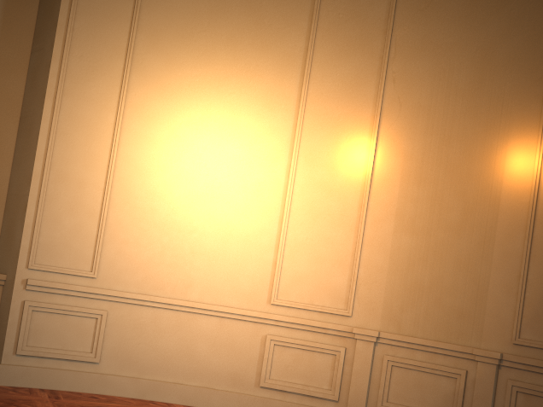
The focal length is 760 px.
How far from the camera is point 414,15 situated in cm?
651

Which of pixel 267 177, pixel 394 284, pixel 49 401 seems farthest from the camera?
pixel 267 177

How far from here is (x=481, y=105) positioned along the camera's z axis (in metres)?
6.09

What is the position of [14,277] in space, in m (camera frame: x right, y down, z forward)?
(-2.11, 0.61, 6.15)

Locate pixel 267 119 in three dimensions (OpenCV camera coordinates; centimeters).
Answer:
(-4, -73, 669)

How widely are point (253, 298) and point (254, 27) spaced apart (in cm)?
239

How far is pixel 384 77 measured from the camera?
6500 mm

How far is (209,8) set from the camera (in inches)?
267

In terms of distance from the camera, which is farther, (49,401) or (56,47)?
(56,47)

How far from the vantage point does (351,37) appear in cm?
666

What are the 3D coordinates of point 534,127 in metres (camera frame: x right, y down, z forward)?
(1.98, -0.57, 5.80)

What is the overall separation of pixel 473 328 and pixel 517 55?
2.15 meters

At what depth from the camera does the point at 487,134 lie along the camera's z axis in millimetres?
6022

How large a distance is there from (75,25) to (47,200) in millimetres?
1505

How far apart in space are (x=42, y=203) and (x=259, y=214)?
1829 millimetres

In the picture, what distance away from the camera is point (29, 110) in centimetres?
655

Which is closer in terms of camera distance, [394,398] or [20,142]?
[394,398]

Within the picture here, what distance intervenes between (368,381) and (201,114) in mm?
2698

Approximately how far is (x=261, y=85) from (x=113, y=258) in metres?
1.99

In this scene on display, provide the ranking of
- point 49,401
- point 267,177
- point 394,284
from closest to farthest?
1. point 49,401
2. point 394,284
3. point 267,177

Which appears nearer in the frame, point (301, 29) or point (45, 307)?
point (45, 307)

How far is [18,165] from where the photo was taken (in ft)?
21.4

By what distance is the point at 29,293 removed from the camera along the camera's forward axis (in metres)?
6.19
